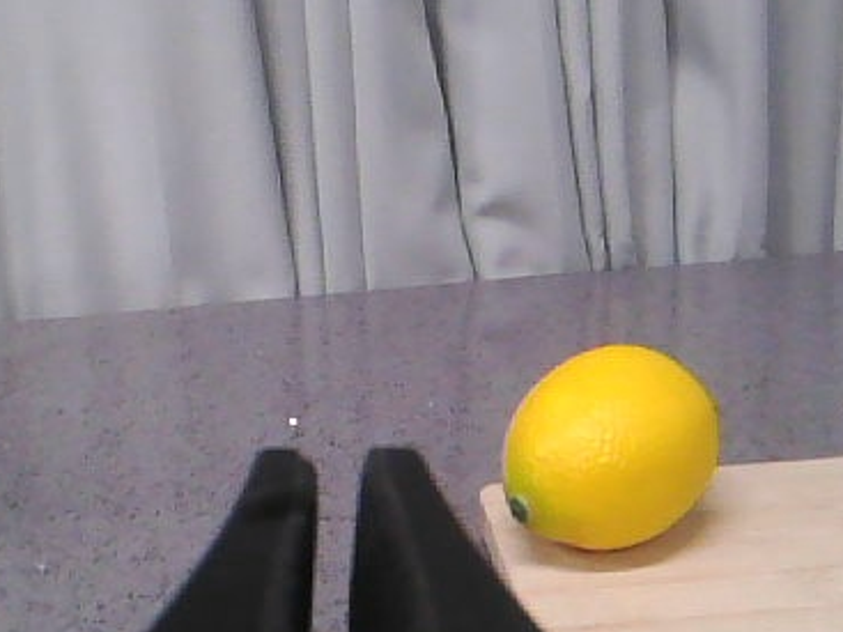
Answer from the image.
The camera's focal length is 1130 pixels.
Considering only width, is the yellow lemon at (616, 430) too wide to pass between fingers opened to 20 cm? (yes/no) no
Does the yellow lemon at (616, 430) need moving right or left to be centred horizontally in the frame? left
